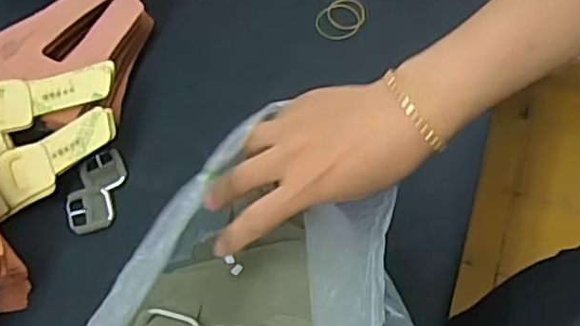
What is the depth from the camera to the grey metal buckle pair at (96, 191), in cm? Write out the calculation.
Edges: (109, 148), (83, 235)
Actual size across the view ≈ 9.3 cm
Apparent size = √((109 − 83)² + (235 − 148)²) = 91 px
Focal length ≈ 630 px
Depth = focal length × actual size / apparent size = 630 × 9.3 / 91 = 64.4 cm
